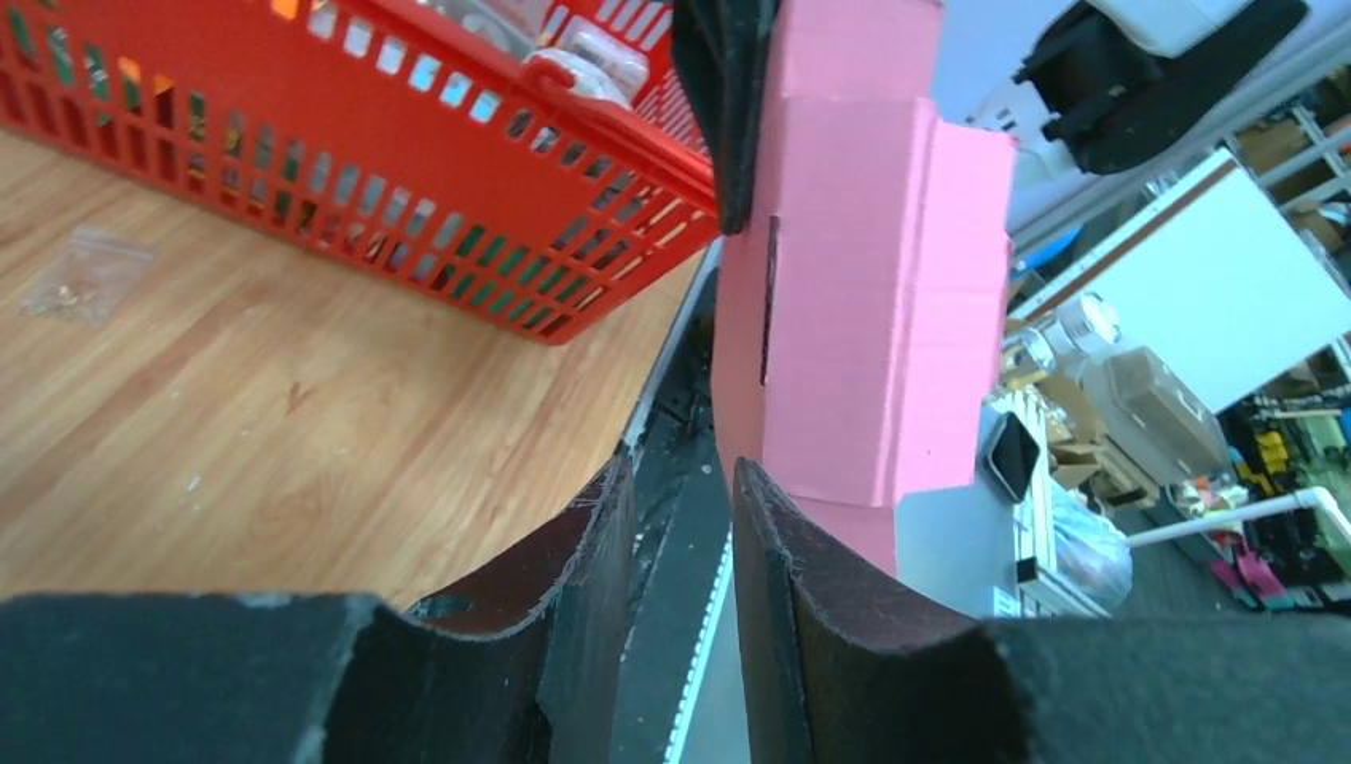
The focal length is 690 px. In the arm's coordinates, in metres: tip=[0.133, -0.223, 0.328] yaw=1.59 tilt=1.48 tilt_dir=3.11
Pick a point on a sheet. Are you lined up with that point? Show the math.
Sheet: pixel (861, 304)
Going straight down, the gripper lands at: (366, 685)
Offset right in the picture: about 0.015 m
Offset up in the picture: about 0.023 m
Picture right, in the arm's axes = (cos(yaw), sin(yaw)) = (cos(1.59), sin(1.59)) = (-0.019, 1.000)
Picture up, in the arm's axes = (-sin(yaw), cos(yaw)) = (-1.000, -0.019)
Move = offset right * picture right + offset up * picture up = 0.015 * (-0.019, 1.000) + 0.023 * (-1.000, -0.019) = (-0.023, 0.015) m
New position = tip + move = (0.133, -0.223) + (-0.023, 0.015) = (0.110, -0.208) m
Distance to move = sqrt((-0.023)^2 + 0.015^2) = 0.027 m
Lined up (within 0.02 m)? 0.027 >= 0.02, so no
